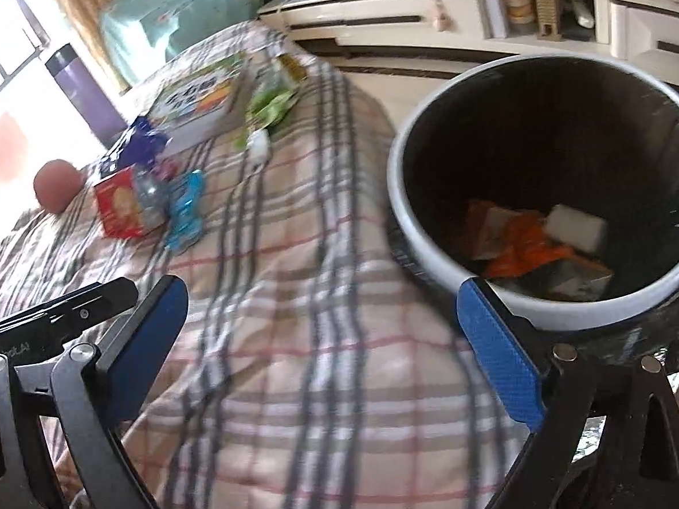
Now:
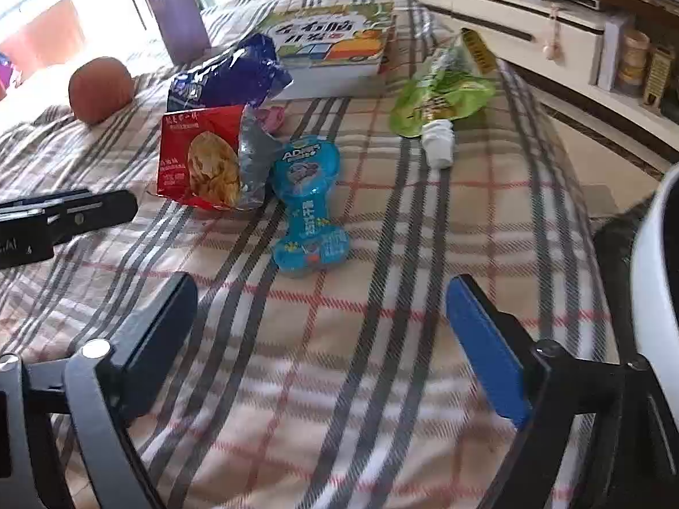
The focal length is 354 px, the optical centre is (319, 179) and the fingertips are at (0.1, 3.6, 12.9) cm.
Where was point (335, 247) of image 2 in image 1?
[194, 229]
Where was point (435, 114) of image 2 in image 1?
[255, 127]
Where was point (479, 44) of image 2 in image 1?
[293, 62]
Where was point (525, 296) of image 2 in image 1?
[311, 221]
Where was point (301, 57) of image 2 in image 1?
[181, 118]
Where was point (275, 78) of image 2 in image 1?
[158, 141]
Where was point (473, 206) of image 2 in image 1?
[280, 178]
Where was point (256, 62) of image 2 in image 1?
[140, 135]
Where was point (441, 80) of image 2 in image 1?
[260, 102]
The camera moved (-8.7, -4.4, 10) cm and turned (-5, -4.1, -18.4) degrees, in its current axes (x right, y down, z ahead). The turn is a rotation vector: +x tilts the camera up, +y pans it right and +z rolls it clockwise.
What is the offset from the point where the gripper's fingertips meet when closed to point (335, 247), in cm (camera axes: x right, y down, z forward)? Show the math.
In image 1: (194, 229)
Lens distortion: too large to triangulate
Depth by eye: about 16.2 cm
Right of the camera = (x - centre x) * depth / focal length = (335 - 319) * 16.2 / 354 = 0.7 cm
Down from the camera = (y - centre y) * depth / focal length = (247 - 179) * 16.2 / 354 = 3.1 cm
From the fingertips = (right, down, depth) - fingertips = (0.7, 3.1, 16.2) - (0.1, 3.6, 12.9) = (0.6, -0.5, 3.3) cm
Between the fingers? no
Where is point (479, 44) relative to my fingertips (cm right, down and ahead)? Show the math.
In image 1: (293, 62)
Lens distortion: too large to triangulate
Depth by eye: about 25.0 cm
Right of the camera: about 13.0 cm
Down from the camera: about -10.9 cm
From the fingertips = (right, down, depth) - fingertips = (13.0, -10.9, 25.0) - (0.1, 3.6, 12.9) = (12.9, -14.5, 12.1) cm
Between the fingers? no
